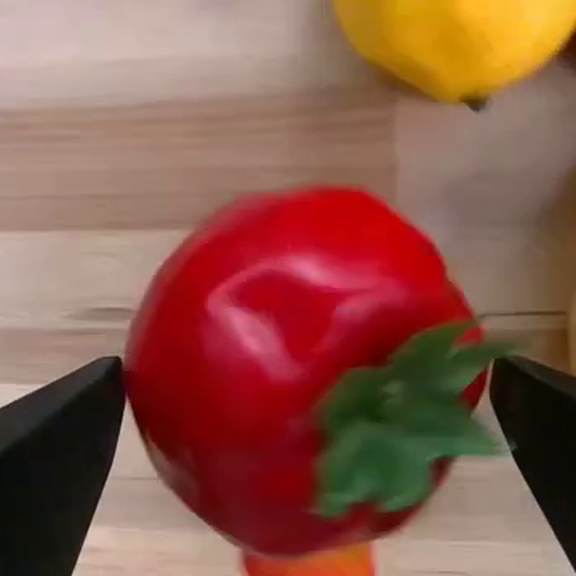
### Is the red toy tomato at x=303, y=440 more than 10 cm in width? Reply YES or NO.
NO.

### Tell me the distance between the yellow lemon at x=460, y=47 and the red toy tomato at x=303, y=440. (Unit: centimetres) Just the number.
7.8

